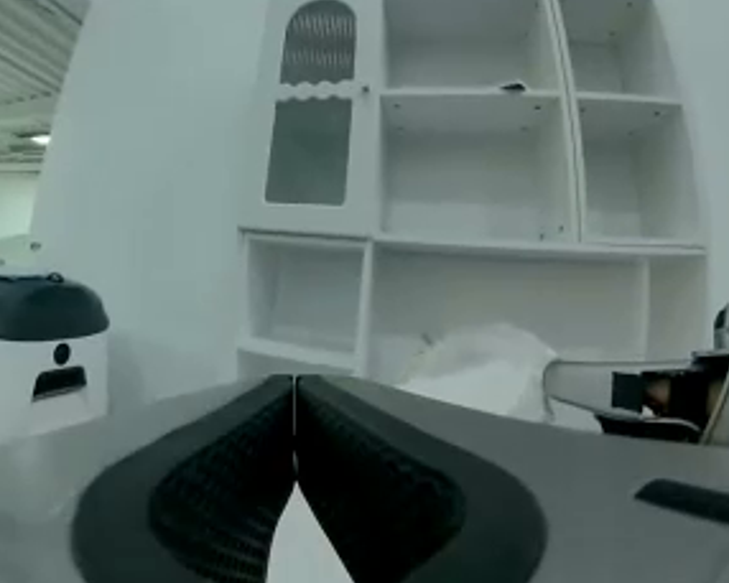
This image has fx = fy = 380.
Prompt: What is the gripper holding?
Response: Nothing

Prompt: Next: the spot at (x=483, y=367) or the surface at (x=131, y=235), which is closer to the camera? Tell me briefly.
Response: That's the spot at (x=483, y=367).

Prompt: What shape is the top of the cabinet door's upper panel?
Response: It is arched.

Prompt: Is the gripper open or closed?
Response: The gripper is closed, with its fingertips together.

